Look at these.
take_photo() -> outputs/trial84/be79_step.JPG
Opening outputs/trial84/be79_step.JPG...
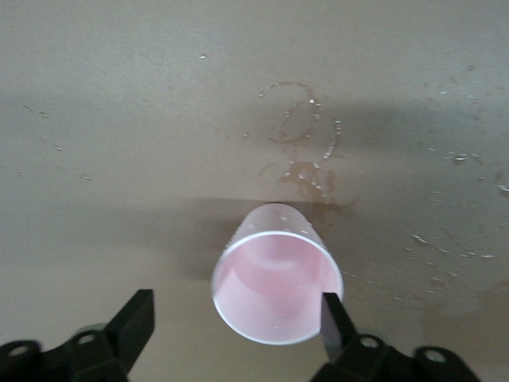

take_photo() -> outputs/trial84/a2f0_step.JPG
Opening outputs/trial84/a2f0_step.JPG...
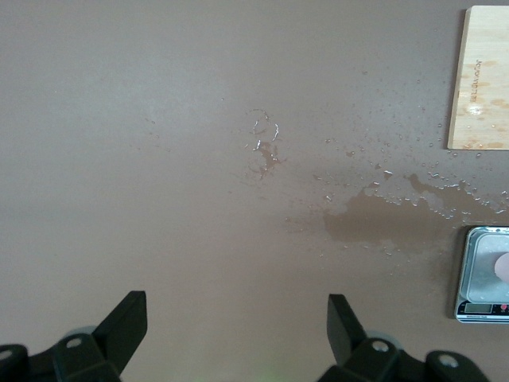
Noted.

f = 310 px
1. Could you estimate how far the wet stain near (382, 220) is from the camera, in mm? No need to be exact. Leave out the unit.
601
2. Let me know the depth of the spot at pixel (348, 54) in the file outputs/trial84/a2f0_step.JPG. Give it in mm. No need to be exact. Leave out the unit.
541
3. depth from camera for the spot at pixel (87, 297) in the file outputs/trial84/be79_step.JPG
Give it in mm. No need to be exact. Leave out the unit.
287
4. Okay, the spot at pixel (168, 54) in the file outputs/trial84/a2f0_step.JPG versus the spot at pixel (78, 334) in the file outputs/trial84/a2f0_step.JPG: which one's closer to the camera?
spot at pixel (78, 334) in the file outputs/trial84/a2f0_step.JPG
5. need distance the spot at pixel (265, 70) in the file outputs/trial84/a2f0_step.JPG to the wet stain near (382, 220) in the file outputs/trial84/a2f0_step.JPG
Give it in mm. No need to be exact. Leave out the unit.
359
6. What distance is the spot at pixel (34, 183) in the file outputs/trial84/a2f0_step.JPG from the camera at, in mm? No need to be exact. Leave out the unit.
581
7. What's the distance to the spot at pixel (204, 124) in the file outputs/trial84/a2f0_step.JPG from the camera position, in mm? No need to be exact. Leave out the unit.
563
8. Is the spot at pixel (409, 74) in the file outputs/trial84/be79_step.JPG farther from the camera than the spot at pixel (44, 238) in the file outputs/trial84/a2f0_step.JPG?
no
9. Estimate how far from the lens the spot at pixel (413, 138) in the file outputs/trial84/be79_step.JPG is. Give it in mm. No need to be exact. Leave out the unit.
233
